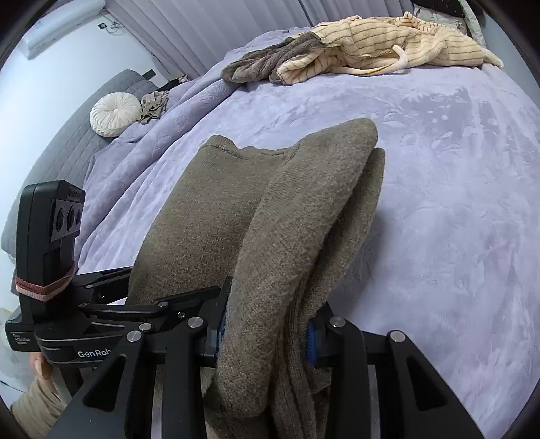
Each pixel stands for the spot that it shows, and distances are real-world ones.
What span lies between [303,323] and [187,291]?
0.291 ft

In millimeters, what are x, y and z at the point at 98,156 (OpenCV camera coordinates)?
(-1011, -451, 902)

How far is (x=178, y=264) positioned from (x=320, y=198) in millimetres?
109

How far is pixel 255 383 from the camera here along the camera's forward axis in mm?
63

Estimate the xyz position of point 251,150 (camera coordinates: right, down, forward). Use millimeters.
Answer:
(-14, -89, 218)

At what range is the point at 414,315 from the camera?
0.410 ft

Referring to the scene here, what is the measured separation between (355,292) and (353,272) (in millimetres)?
19

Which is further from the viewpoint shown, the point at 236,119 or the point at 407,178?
the point at 236,119

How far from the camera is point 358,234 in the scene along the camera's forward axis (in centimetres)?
9.1

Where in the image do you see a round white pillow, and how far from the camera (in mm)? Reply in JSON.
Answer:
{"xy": [115, 115], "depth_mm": 903}

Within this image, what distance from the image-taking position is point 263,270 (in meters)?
0.087

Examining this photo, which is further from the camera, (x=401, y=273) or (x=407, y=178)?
(x=407, y=178)

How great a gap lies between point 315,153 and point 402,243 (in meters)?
0.117

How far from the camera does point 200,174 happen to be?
0.190 m

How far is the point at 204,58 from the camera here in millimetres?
1321

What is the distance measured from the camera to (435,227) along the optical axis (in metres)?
0.146

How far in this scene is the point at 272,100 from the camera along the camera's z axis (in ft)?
1.246

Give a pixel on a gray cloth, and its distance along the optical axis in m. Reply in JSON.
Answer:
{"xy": [270, 61], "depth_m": 0.384}

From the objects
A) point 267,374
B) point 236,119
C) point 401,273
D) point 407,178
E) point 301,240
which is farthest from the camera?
point 236,119
